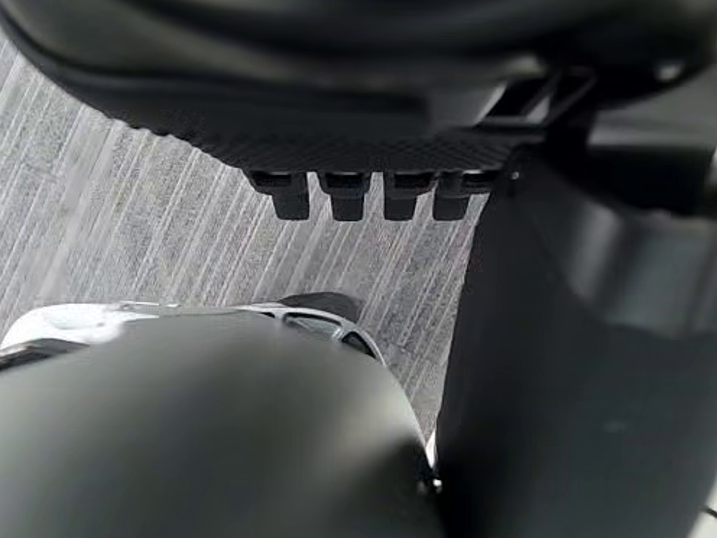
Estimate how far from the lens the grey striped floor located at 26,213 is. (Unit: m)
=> 0.620
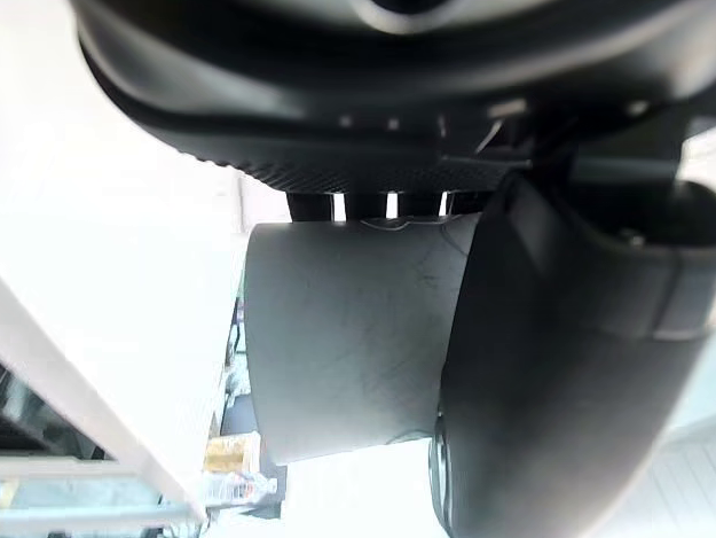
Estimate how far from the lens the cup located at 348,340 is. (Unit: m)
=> 0.084
